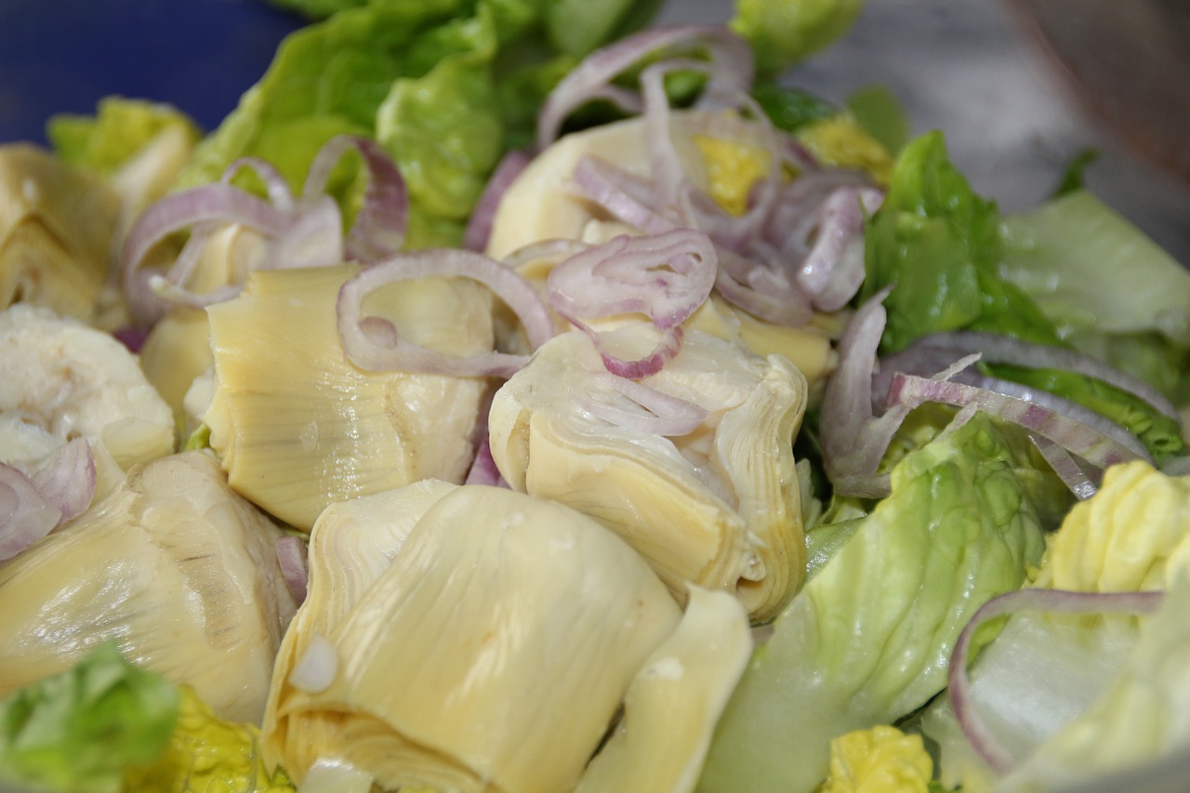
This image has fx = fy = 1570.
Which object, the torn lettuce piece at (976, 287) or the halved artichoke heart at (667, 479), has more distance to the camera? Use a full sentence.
Of the torn lettuce piece at (976, 287) and the halved artichoke heart at (667, 479), the more distant from the viewpoint is the torn lettuce piece.
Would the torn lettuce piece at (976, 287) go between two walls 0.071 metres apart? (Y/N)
Y
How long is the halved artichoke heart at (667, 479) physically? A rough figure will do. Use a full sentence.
At its longest, the halved artichoke heart at (667, 479) measures roughly 4 centimetres.
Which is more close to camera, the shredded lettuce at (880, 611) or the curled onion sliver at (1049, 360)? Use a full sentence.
For the shredded lettuce at (880, 611) versus the curled onion sliver at (1049, 360), closer to the camera is the shredded lettuce.
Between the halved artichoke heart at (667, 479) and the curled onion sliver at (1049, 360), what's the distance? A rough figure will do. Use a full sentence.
The distance separating the halved artichoke heart at (667, 479) and the curled onion sliver at (1049, 360) is roughly 7 centimetres.
